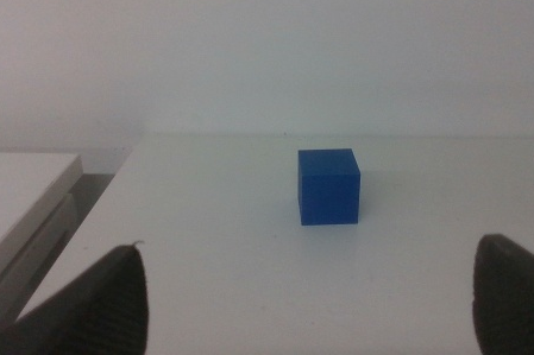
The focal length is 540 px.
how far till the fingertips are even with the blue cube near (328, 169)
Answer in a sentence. Along the tool axis, the blue cube near (328, 169) sits beyond the tool tip by 12 inches.
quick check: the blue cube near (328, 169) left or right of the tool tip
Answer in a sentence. To bring the tool in line with the blue cube near (328, 169), nudge it right.
